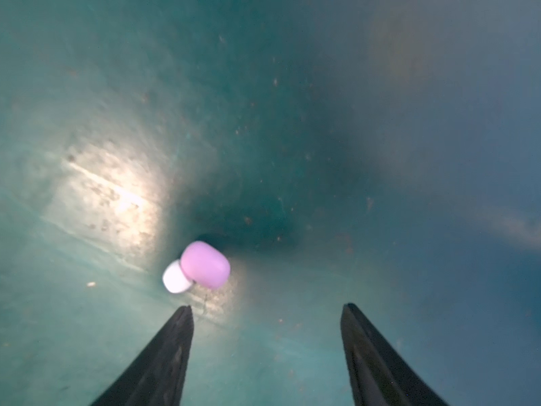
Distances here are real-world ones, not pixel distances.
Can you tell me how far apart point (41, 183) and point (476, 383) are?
12.37 inches

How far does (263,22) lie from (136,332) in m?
0.141

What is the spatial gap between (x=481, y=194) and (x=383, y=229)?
0.070m

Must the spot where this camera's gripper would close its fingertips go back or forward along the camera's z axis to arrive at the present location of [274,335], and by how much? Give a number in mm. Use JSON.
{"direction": "forward", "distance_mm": 35}

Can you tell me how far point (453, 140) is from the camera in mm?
128

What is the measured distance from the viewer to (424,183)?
5.17 inches

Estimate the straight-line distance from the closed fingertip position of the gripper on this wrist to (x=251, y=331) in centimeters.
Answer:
3.6

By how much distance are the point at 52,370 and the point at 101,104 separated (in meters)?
0.114

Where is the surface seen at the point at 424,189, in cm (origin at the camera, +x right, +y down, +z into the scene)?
(8.7, -0.7, 13.2)

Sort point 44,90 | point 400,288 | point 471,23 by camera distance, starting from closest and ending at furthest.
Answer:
point 44,90 < point 471,23 < point 400,288

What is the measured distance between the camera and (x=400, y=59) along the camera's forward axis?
107mm

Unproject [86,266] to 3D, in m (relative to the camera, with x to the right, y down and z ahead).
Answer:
(-0.079, 0.025, 0.096)

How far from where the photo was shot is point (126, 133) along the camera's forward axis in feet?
0.282

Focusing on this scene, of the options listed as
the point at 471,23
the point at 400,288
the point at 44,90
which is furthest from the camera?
the point at 400,288

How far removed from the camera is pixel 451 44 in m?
0.112

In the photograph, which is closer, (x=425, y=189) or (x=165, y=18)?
(x=165, y=18)

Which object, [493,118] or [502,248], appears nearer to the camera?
[493,118]

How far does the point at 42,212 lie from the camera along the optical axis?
0.086 metres

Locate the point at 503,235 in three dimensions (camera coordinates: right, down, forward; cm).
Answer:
(15.6, 2.0, 16.1)

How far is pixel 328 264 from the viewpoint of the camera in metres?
0.129

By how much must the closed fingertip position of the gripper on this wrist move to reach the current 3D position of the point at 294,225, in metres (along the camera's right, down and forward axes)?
(0.016, -0.035, 0.019)

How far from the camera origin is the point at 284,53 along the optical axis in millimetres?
93

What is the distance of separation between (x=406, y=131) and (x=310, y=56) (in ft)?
0.204

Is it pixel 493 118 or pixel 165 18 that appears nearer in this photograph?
pixel 165 18

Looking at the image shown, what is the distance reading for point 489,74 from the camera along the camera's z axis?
12.3 cm

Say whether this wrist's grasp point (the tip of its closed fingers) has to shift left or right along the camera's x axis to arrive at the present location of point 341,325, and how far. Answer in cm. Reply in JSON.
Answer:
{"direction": "right", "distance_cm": 3.4}

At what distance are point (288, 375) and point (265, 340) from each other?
0.103ft
